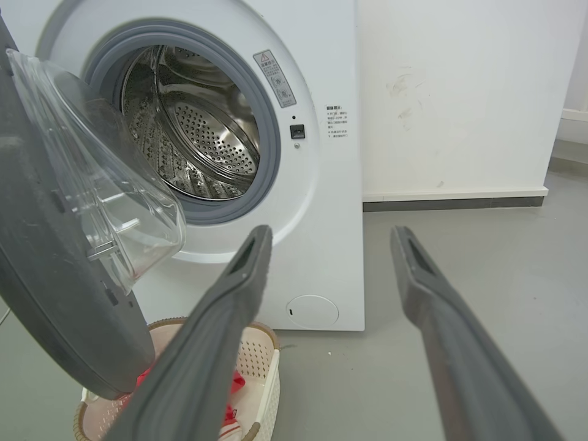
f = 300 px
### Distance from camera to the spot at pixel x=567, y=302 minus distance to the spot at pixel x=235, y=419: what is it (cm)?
The camera's distance to the spot at pixel x=567, y=302 is greater than its distance to the spot at pixel x=235, y=419 by 13.1cm.

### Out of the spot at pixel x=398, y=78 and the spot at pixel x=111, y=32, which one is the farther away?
Comparing the spot at pixel x=111, y=32 and the spot at pixel x=398, y=78, the more distant object is the spot at pixel x=398, y=78.

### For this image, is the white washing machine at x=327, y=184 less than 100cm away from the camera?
Yes.

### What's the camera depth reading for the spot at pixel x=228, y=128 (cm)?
The spot at pixel x=228, y=128 sits 90.3cm from the camera.

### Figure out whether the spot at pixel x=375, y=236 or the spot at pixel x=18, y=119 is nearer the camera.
Looking at the spot at pixel x=18, y=119 and the spot at pixel x=375, y=236, what sits nearer the lens is the spot at pixel x=18, y=119.

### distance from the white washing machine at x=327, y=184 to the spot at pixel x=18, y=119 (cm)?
The Euclidean distance from the white washing machine at x=327, y=184 to the spot at pixel x=18, y=119 measures 37.8cm.

